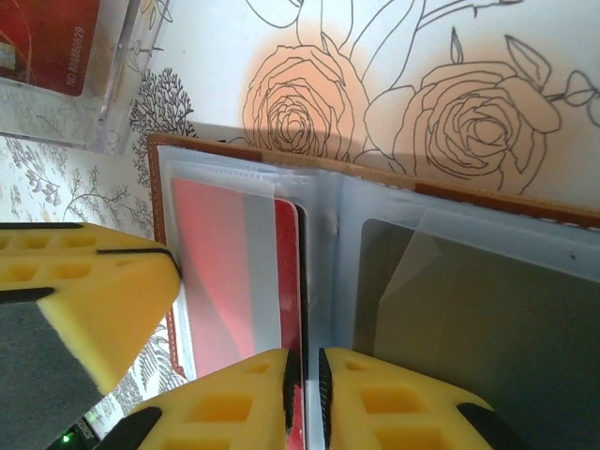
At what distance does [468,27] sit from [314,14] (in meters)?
0.034

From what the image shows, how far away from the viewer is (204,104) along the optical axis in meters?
0.113

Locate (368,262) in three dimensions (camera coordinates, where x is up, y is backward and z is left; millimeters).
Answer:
(-8, -80, -14)

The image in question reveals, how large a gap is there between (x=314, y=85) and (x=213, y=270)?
63mm

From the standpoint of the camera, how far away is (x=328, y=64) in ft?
0.266

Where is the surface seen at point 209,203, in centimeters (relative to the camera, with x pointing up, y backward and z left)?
(0.6, -10.8, 2.8)

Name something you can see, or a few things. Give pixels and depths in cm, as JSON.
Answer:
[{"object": "dark card", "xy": [469, 320], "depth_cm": 6.6}]

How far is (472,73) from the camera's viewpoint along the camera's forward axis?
0.206ft

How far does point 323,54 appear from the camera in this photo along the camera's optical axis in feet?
0.266

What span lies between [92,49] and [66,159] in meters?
0.092

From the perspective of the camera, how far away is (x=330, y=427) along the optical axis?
7.7 centimetres

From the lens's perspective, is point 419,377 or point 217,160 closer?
point 419,377

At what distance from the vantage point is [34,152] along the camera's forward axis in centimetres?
24.5

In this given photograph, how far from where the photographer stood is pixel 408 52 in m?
0.069

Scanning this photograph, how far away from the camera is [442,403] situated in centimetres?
6.2

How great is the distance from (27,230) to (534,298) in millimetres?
142

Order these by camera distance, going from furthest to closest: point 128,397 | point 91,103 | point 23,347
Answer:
point 128,397
point 91,103
point 23,347

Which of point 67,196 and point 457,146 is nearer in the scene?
point 457,146
